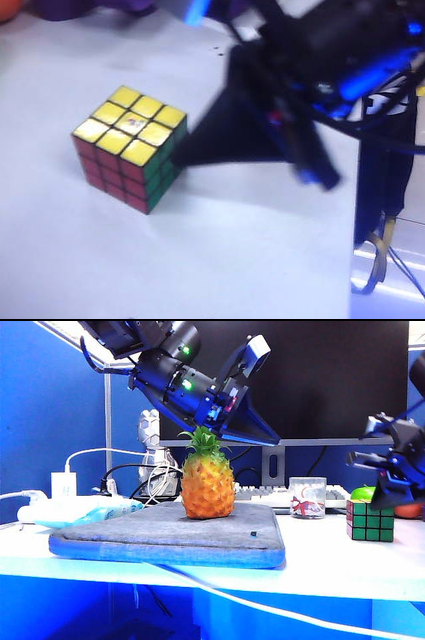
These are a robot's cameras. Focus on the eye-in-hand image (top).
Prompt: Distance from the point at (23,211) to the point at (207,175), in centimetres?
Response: Around 13.8 centimetres.

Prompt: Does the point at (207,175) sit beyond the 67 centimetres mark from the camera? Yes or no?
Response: no

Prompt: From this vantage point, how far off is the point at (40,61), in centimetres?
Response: Close to 38.4 centimetres.

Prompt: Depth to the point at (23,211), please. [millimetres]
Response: Around 281 millimetres.

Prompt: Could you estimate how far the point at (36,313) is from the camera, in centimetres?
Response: Roughly 23.8 centimetres.

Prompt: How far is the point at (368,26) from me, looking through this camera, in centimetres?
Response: Maybe 19.0 centimetres.

